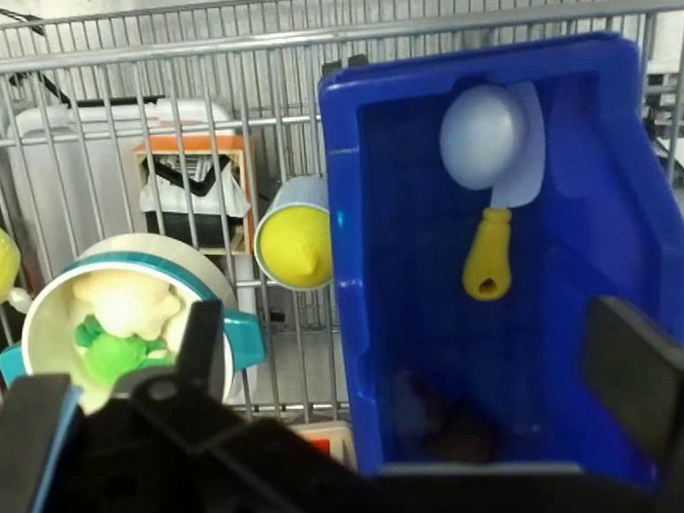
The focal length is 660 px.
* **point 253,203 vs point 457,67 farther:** point 253,203
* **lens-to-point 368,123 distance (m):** 0.357
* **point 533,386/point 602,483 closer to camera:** point 602,483
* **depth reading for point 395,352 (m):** 0.421
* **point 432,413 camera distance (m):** 0.431
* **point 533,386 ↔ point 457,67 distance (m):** 0.214
